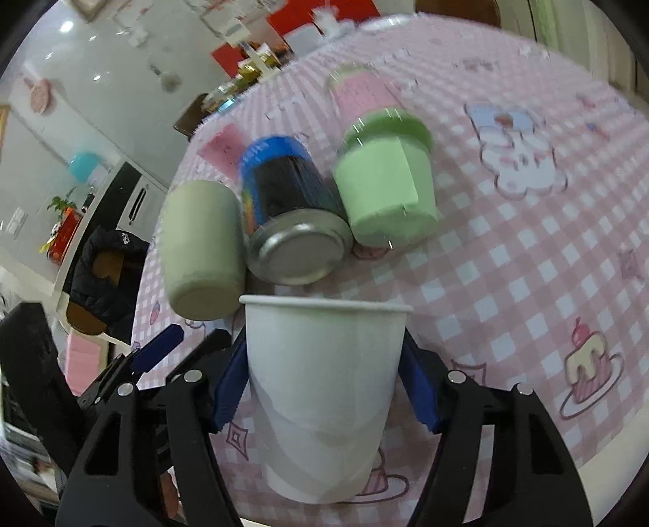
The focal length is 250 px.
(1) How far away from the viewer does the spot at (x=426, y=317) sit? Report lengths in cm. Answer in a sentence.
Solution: It's 13.3 cm away.
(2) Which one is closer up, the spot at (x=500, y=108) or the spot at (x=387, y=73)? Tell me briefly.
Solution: Closer: the spot at (x=500, y=108)
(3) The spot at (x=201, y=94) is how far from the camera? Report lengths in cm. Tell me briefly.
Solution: Around 80.8 cm.
